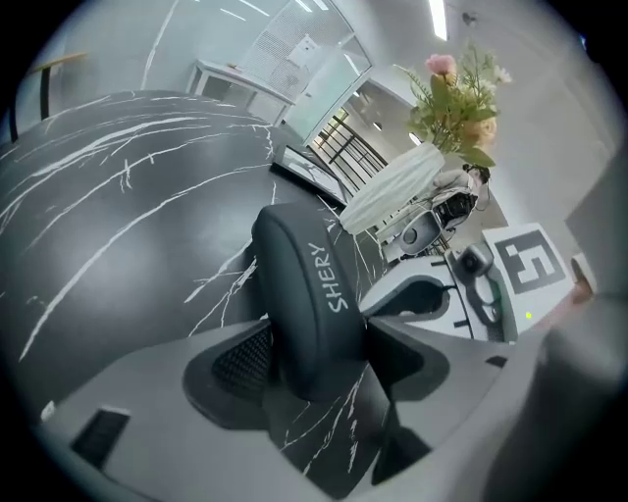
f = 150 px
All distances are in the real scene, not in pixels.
Input: Distance, the spot at pixel (239,300) to the spot at pixel (369,186)? Round it. Reply in plain English.
Output: The 3D distance between the spot at pixel (239,300) and the spot at pixel (369,186) comes to 25 cm.
Input: distance from camera to the spot at pixel (221,326)? Round it. Reply in plain English.
Output: Seen from the camera, the spot at pixel (221,326) lies at a depth of 9 cm.
Input: Range to the spot at pixel (333,206)? Round it. Reply in plain English.
Output: In this image, the depth of the spot at pixel (333,206) is roughly 31 cm.
Input: Find the depth of the spot at pixel (276,138). Round it. Reply in plain English.
Output: In this image, the depth of the spot at pixel (276,138) is roughly 34 cm.
Input: Depth reading at the spot at pixel (239,300)? Round it. Reply in plain English.
Output: Along the camera's viewing axis, the spot at pixel (239,300) is 11 cm out.
Input: Check whether the spot at pixel (369,186) lies at a greater depth than the spot at pixel (325,287).
Output: yes
Input: Give an estimate of the distance between the spot at pixel (276,138) and the spot at pixel (221,326). Round it. Reply in plain English.
Output: As the crow flies, the spot at pixel (276,138) to the spot at pixel (221,326) is 44 cm.
Input: Could you check if the spot at pixel (316,309) is closer to the camera than 5 cm?
Output: no
